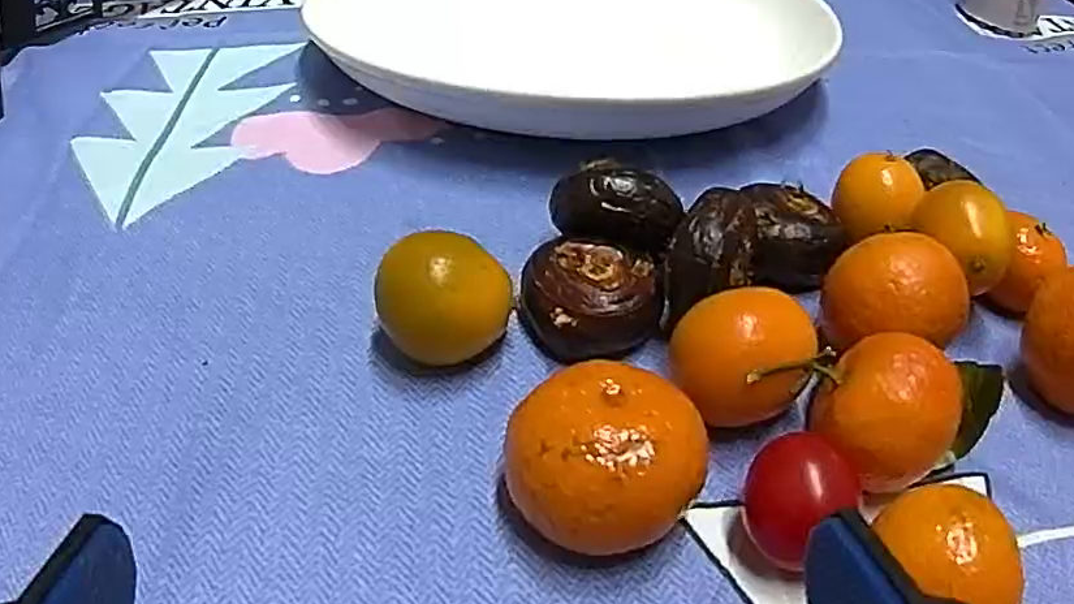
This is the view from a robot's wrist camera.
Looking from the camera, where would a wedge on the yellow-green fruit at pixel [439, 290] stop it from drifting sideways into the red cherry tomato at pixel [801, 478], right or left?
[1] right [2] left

[1]

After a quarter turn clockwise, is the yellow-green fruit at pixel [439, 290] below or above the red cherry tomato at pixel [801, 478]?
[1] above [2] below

[1]

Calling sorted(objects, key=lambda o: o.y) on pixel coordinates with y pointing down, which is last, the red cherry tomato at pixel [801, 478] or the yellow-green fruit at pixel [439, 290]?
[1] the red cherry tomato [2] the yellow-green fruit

[1]

